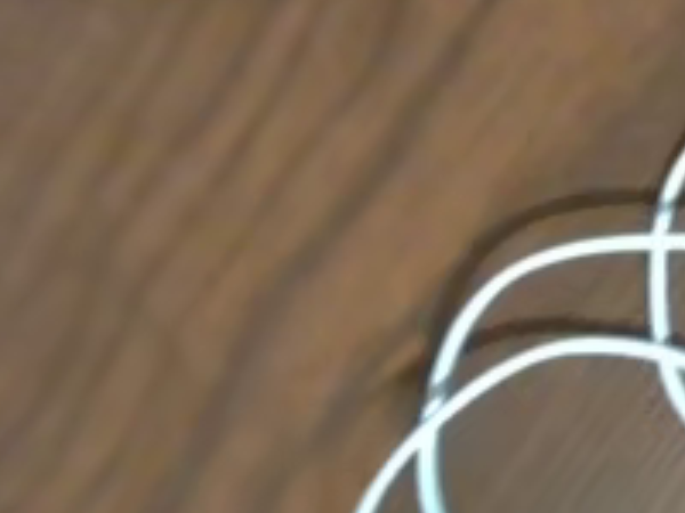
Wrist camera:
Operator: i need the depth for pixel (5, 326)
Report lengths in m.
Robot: 0.284 meters
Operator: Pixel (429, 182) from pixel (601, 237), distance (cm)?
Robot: 4.1 centimeters
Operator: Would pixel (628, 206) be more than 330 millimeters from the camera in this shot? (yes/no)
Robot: No
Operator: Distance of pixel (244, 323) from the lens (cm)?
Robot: 27.0 centimeters
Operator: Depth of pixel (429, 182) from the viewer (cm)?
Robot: 26.1 centimeters
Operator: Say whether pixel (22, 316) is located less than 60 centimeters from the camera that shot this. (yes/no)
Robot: Yes
